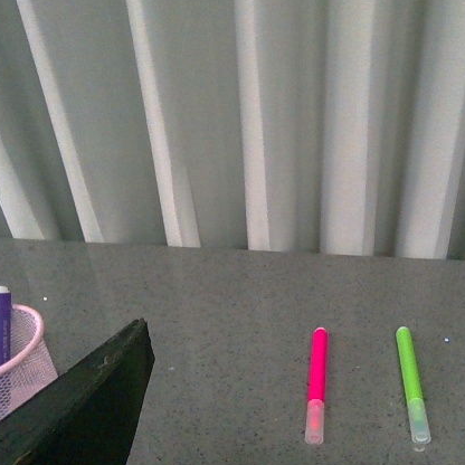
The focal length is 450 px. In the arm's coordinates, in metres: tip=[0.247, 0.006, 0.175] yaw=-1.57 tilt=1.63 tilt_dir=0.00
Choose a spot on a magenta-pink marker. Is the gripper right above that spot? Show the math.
Magenta-pink marker: at (316, 381)
Going straight down, the gripper lands: below the image
Gap right in the image ≈ 0.010 m
Gap up in the image ≈ 0.231 m
Image right, in the arm's axes = (cos(yaw), sin(yaw)) = (cos(-1.57), sin(-1.57)) = (0.001, -1.000)
Image up, in the arm's axes = (-sin(yaw), cos(yaw)) = (1.000, 0.001)
Move = gap right × image right + gap up × image up = 0.010 × (0.001, -1.000) + 0.231 × (1.000, 0.001) = (0.231, -0.010) m
Target = tip + move = (0.247, 0.006) + (0.231, -0.010) = (0.478, -0.004) m
Distance to move = √(0.231² + (-0.010)²) = 0.231 m
Lined up (within 0.02 m)? 0.231 ≥ 0.02, so no
